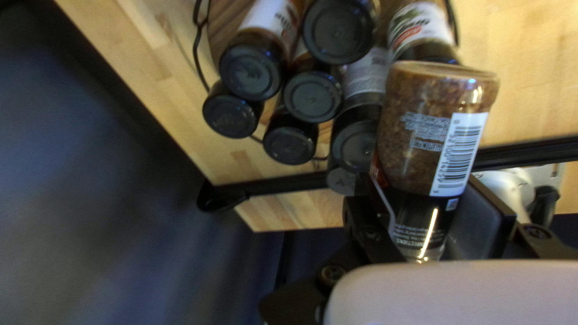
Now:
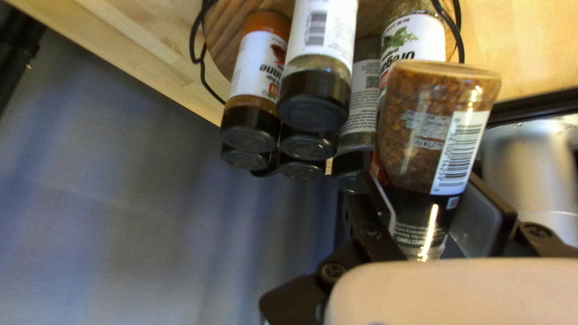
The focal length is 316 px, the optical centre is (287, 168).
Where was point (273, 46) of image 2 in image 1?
[288, 6]
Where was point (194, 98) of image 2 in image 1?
[166, 101]
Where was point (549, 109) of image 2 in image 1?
[506, 158]
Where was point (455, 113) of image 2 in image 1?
moved
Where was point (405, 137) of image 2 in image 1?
moved
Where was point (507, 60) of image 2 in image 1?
hidden
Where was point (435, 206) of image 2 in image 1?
moved
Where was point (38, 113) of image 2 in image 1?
out of view
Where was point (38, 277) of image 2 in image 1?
out of view
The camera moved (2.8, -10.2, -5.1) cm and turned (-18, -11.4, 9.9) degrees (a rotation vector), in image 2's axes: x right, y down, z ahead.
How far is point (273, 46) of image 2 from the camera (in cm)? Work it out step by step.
Match in image 1: (288, 6)
Lens distortion: small
Corrected for the turn = (288, 6) rotated by (18, 11.4, -9.9) degrees = (314, -156)
Disparity in y = -156 − 46 = -202 px
Pixels from centre = -156 − 168 = -324 px
Depth = (focal length × move down − pixels from centre × move ahead) ÷ disparity = (316 × (-10.2) − (-324) × (-5.1)) ÷ (-202) = (-3223.2 − 1652.4) ÷ (-202) = -4875.6 ÷ (-202) = 24.1 cm
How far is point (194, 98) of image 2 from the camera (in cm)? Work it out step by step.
Match in image 1: (166, 101)
Lens distortion: small
Corrected for the turn = (166, 101) rotated by (18, 11.4, -9.9) degrees = (206, 13)
Disparity in y = 13 − 98 = -85 px
Pixels from centre = 13 − 168 = -155 px
Depth = (focal length × move down − pixels from centre × move ahead) ÷ disparity = (316 × (-10.2) − (-155) × (-5.1)) ÷ (-85) = (-3223.2 − 790.5) ÷ (-85) = -4013.7 ÷ (-85) = 47.2 cm
